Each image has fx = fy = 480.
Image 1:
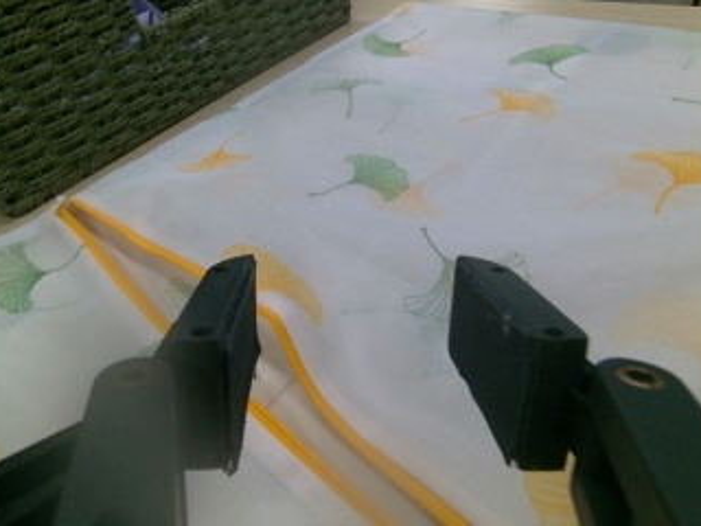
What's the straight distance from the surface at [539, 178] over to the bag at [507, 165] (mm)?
21
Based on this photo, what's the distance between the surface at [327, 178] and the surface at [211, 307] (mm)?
219
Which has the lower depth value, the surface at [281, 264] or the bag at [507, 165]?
surface at [281, 264]
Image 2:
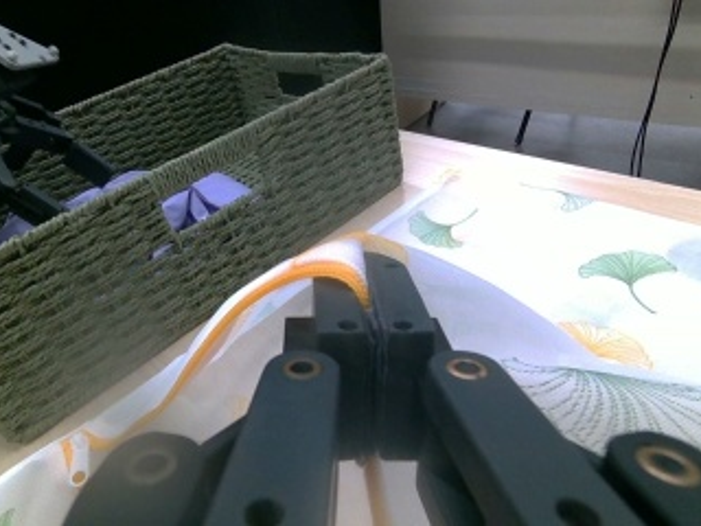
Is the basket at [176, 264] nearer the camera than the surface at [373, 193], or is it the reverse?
basket at [176, 264]
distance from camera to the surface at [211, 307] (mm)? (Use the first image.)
81
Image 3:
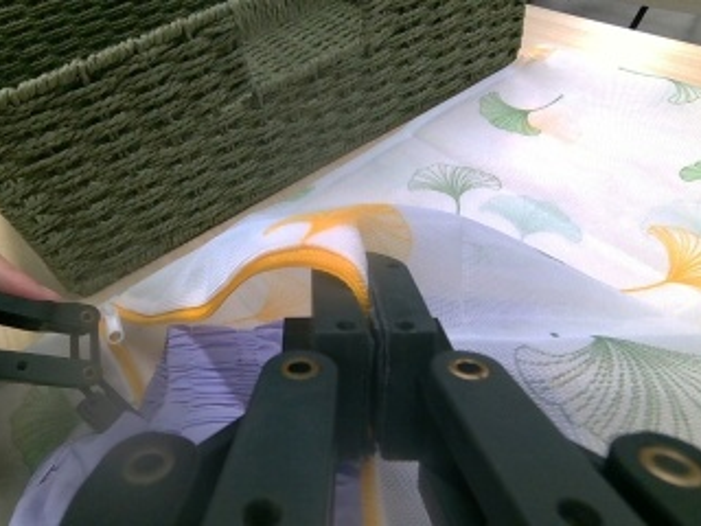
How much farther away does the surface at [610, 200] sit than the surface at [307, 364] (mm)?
204
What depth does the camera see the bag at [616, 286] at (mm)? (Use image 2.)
316
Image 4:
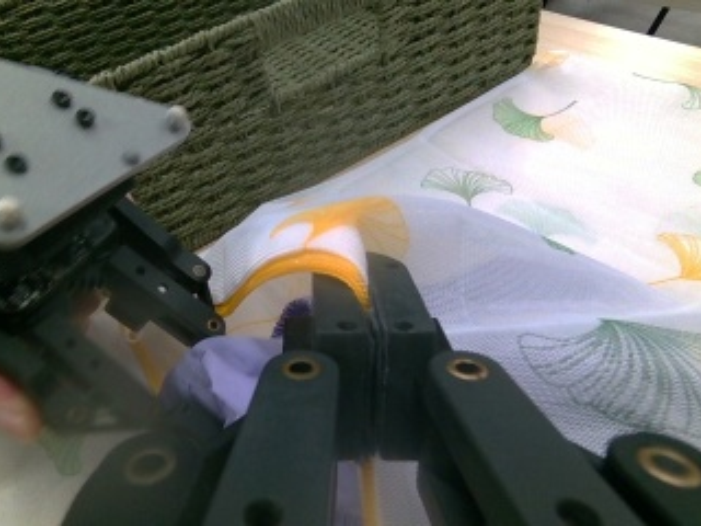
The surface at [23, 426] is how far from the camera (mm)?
144
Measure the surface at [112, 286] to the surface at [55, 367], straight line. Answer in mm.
36
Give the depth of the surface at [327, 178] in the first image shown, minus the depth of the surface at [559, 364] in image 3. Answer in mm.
88
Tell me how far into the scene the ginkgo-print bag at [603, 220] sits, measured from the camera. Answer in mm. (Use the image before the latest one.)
267
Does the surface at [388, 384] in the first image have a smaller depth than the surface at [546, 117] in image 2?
yes
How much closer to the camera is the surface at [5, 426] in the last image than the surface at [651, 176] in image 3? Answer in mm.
142
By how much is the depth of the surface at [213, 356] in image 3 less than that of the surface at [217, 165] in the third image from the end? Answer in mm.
183
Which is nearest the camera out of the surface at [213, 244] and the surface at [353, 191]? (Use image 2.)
surface at [213, 244]
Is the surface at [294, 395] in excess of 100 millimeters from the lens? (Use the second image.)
no
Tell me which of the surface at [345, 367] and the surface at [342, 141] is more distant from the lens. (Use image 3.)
surface at [342, 141]
